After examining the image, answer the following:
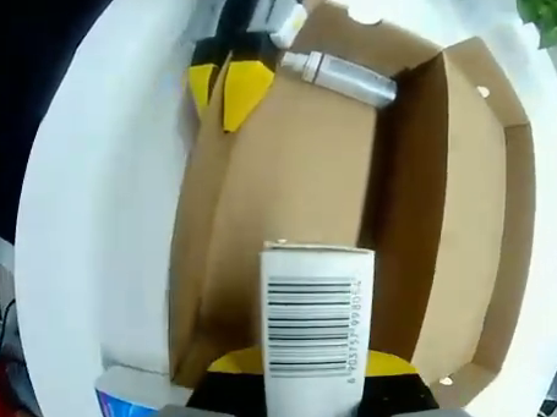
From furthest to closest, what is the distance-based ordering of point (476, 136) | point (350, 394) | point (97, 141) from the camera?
point (97, 141)
point (476, 136)
point (350, 394)

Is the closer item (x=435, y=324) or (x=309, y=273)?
(x=309, y=273)

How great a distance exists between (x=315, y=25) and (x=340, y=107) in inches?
3.41

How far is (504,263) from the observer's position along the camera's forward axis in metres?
0.187

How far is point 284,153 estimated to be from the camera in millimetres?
223

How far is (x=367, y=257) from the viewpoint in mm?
60

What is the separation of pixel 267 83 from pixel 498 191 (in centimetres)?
24.3

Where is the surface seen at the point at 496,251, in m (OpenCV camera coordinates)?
(0.222, 0.038, 0.191)

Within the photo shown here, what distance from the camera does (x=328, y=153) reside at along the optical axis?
0.747ft

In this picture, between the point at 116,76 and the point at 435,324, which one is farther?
the point at 116,76

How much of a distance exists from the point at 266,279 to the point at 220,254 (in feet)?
0.514

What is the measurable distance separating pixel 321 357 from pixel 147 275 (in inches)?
7.53

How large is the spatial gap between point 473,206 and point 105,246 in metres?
0.317

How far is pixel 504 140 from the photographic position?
20.9 cm

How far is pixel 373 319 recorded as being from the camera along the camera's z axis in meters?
0.184

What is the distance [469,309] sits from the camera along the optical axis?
16.7 cm

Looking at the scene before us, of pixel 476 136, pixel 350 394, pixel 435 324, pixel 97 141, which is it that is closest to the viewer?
pixel 350 394

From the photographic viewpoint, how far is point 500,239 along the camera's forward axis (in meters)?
0.195

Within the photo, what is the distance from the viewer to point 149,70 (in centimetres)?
21.7

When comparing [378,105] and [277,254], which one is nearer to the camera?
[277,254]

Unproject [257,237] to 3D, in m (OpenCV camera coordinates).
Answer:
(-0.017, 0.024, 0.213)

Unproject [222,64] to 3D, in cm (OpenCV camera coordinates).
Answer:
(-3.7, -9.3, 14.3)
